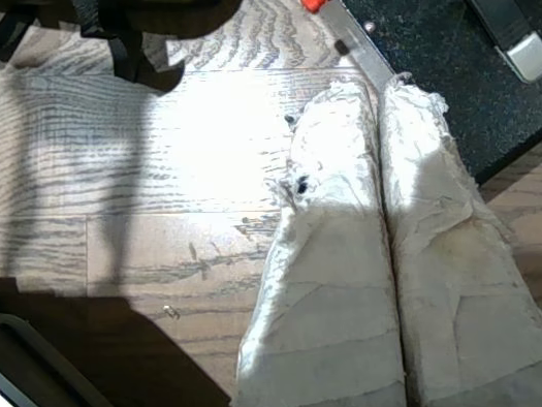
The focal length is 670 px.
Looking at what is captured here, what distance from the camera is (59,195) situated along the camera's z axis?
63.7 cm

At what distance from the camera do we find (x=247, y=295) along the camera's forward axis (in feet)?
2.020

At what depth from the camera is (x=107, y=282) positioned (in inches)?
24.90

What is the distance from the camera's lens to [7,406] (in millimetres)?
382

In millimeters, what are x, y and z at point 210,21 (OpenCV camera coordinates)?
(-57, -171, 621)

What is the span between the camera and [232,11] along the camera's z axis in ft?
2.028

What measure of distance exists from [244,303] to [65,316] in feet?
0.546

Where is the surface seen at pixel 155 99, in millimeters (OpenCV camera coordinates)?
(-107, -97, 627)

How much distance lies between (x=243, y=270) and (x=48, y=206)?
0.193 metres

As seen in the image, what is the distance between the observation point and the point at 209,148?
2.039 feet

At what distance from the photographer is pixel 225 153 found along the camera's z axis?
620 mm

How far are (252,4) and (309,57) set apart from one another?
0.074m

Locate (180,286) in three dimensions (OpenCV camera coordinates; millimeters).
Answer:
(-82, 75, 625)

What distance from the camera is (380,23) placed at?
0.461 m

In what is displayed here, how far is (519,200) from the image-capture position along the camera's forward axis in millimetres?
579
